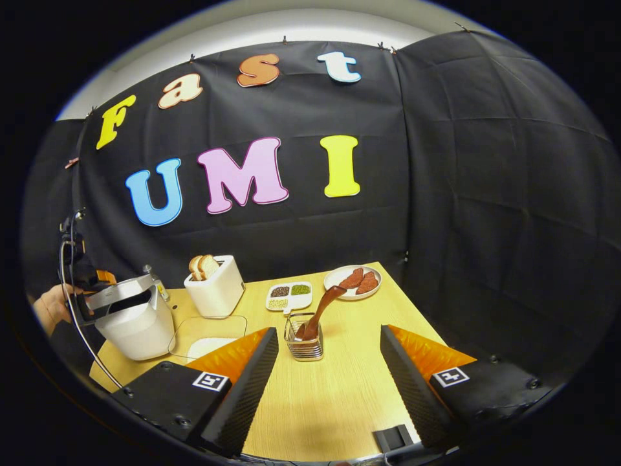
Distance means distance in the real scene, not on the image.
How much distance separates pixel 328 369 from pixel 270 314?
0.966ft

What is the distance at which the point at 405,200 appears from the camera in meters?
0.929

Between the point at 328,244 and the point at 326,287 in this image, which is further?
the point at 328,244

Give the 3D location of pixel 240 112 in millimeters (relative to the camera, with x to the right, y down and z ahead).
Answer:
(-319, -605, 739)

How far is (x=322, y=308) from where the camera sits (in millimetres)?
400

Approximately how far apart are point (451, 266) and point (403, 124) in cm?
81.3

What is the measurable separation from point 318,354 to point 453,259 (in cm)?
71.7

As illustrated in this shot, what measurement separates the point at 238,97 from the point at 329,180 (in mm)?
635

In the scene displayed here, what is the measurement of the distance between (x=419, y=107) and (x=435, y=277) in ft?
3.081

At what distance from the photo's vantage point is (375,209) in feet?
3.010

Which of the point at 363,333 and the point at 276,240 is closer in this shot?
the point at 363,333

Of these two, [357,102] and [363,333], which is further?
[357,102]

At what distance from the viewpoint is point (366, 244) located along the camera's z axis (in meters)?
0.956

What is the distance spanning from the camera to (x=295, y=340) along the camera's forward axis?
1.273 ft

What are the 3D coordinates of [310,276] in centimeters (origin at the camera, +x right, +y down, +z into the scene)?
(0.0, 19.5, 80.3)

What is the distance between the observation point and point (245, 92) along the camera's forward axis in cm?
72.0

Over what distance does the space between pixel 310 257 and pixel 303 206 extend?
0.257 m

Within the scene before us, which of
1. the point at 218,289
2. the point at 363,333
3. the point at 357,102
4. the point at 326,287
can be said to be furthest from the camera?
the point at 357,102

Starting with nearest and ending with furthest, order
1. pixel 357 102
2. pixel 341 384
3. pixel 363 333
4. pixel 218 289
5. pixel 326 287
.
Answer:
1. pixel 341 384
2. pixel 363 333
3. pixel 218 289
4. pixel 326 287
5. pixel 357 102

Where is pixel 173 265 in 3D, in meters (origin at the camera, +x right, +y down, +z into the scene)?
(-0.657, 0.166, 0.826)

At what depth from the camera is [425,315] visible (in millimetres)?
908

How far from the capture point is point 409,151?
0.859m

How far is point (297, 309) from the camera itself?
1.975 feet
